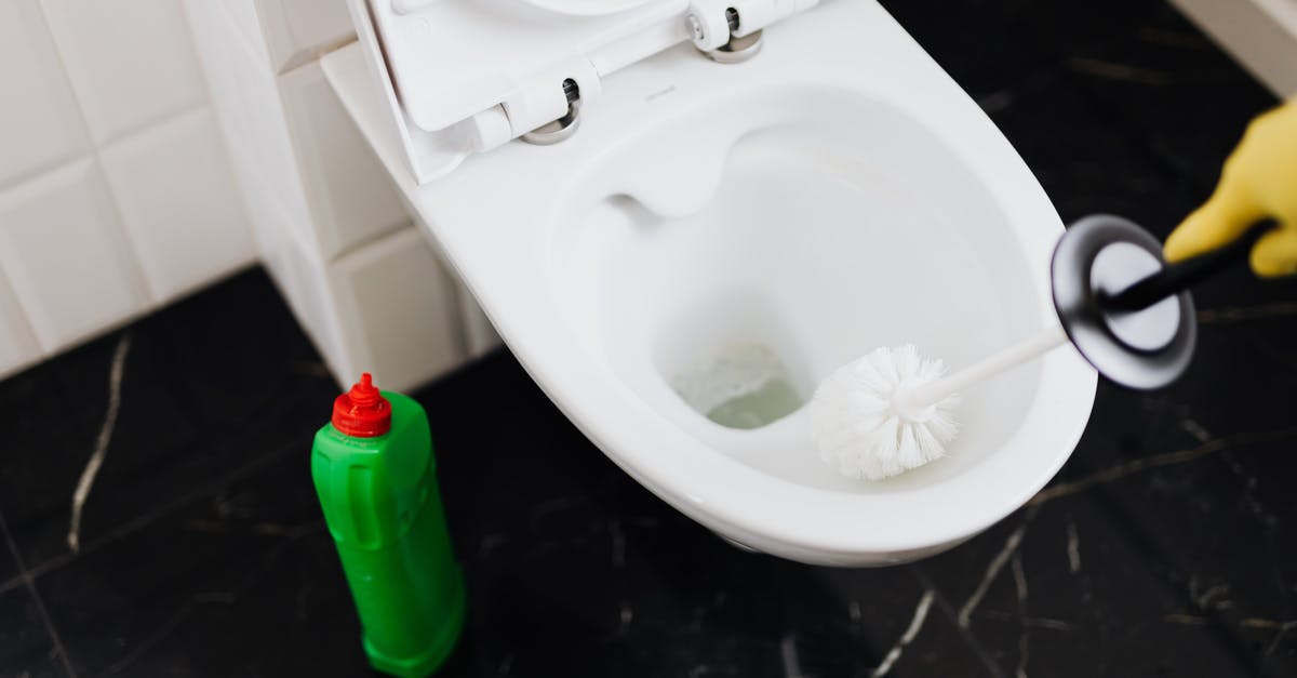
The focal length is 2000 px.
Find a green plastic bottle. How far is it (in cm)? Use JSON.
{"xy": [389, 529], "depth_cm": 137.8}
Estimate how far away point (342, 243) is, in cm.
149.6
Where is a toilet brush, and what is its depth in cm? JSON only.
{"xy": [1090, 311], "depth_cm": 105.2}
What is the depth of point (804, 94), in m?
1.388
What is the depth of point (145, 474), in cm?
163.6
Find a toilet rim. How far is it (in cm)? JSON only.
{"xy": [751, 486], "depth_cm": 120.0}
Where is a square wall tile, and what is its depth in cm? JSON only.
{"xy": [336, 167], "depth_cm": 143.3}
